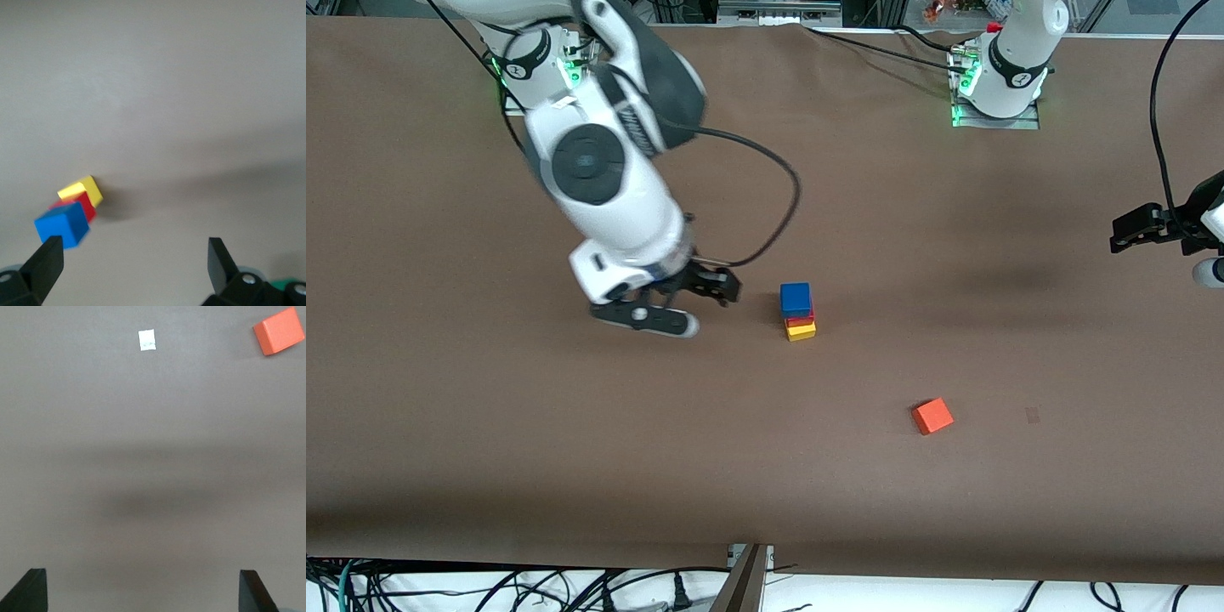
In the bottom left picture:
pixel (x=31, y=439) depth (from camera) (inches) = 21.9
depth of pixel (x=260, y=479) (inches) = 22.2
range to the orange cube located at (x=280, y=329) (inches) = 18.6
pixel (x=207, y=384) z distance from camera (inches) = 20.8
